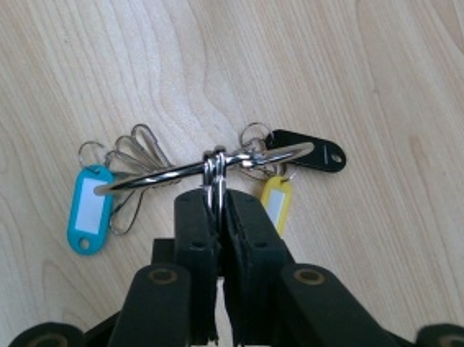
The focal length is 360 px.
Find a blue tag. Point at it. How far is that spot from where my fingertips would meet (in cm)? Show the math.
Where the fingertips would meet: at (211, 216), depth ≈ 11.2 cm
Blue tag: at (90, 210), depth ≈ 17.9 cm
Forward = object depth - fingertip depth = 17.9 - 11.2 = 6.7 cm
Right of the fingertips ≈ -5.5 cm
Down from the fingertips ≈ 0.1 cm
Straight-line distance = sqrt(forward^2 + right^2 + down^2) = sqrt(6.7^2 + (-5.5)^2 + 0.1^2) = 8.7 cm
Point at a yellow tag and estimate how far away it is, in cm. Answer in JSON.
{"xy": [276, 195], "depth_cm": 20.0}
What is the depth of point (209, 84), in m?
0.201
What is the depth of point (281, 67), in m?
0.205
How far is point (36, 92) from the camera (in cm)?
19.2
